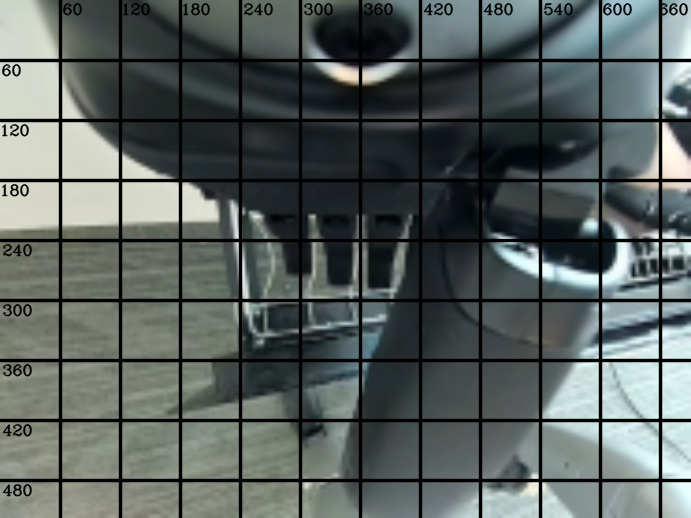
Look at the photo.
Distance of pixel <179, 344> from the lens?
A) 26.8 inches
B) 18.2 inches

A

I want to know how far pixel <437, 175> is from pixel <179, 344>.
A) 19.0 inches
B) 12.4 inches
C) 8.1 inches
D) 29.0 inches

D

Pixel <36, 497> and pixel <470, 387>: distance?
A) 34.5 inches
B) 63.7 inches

A

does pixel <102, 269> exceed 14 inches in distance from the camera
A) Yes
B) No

A

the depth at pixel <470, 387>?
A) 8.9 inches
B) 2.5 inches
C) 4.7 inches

B

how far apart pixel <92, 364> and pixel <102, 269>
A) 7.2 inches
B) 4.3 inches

A

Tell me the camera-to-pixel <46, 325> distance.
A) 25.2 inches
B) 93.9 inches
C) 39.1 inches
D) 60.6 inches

A

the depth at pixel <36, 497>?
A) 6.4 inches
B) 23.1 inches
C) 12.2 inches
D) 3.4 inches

B

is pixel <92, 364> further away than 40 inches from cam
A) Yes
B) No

B

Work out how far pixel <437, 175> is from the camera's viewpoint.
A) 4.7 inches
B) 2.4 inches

B

